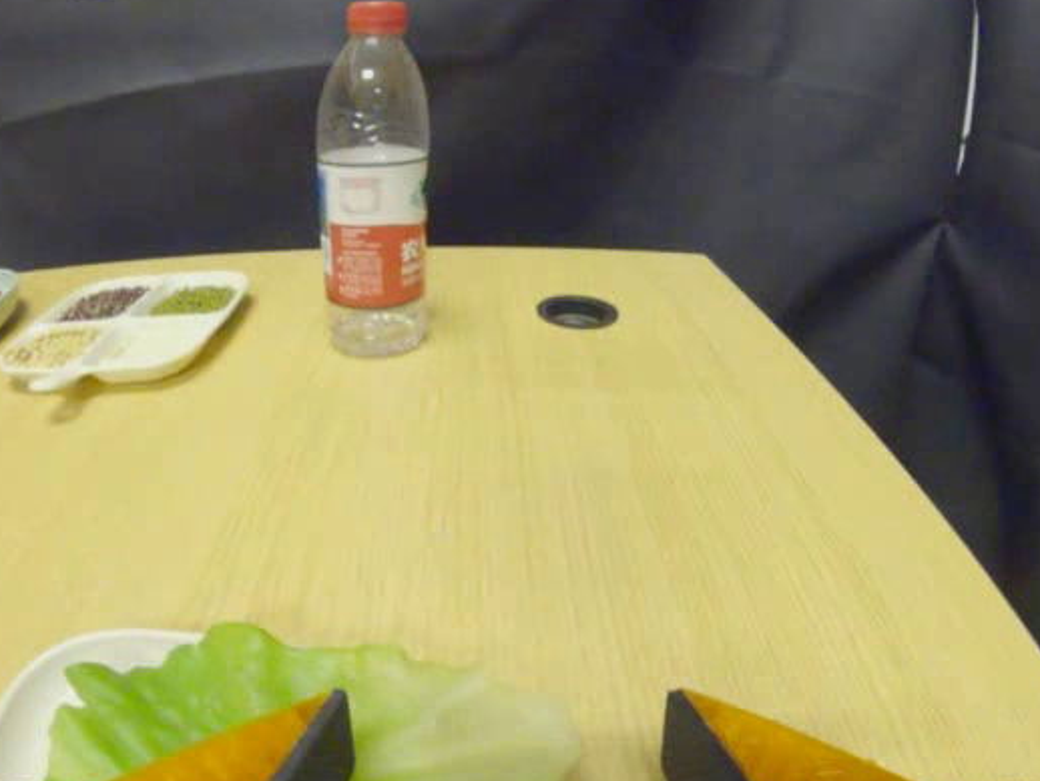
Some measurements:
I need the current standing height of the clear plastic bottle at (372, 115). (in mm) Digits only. 222
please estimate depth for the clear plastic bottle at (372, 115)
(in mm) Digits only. 302
